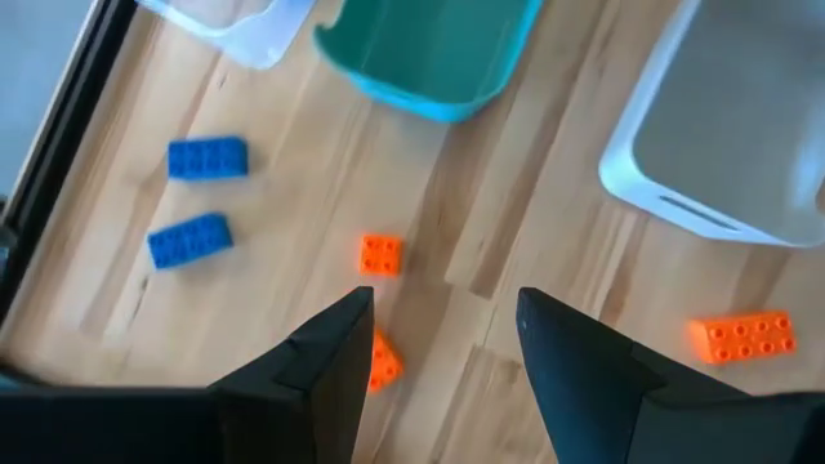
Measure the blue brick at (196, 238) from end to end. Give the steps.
True size: about 6.7 cm
Endpoints: (151, 255), (227, 227)
Apparent size = sqrt((227 - 151)^2 + (255 - 227)^2) = 81 px
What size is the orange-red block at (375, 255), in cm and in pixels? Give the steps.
True size: about 3.3 cm
Endpoints: (360, 254), (400, 257)
Apparent size = sqrt((400 - 360)^2 + (257 - 254)^2) = 40 px
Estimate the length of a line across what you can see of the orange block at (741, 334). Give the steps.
True size: about 3.4 cm
Endpoints: (740, 316), (744, 358)
Apparent size = sqrt((744 - 740)^2 + (358 - 316)^2) = 42 px
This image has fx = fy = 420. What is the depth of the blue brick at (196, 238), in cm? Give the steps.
Depth = focal length * true size / apparent size = 420 * 6.7 / 81 = 34.7 cm
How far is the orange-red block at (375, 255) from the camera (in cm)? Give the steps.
Depth = focal length * true size / apparent size = 420 * 3.3 / 40 = 34.6 cm
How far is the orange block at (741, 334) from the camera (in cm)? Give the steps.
Depth = focal length * true size / apparent size = 420 * 3.4 / 42 = 34.0 cm
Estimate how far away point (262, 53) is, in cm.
37.5
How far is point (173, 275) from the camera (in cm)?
37.1
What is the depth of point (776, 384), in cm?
33.7
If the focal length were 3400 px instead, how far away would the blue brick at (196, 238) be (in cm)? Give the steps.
Depth = focal length * true size / apparent size = 3400 * 6.7 / 81 = 281.2 cm
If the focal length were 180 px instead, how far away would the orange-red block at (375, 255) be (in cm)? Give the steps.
Depth = focal length * true size / apparent size = 180 * 3.3 / 40 = 14.8 cm
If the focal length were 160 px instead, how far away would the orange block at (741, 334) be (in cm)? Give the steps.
Depth = focal length * true size / apparent size = 160 * 3.4 / 42 = 13.0 cm
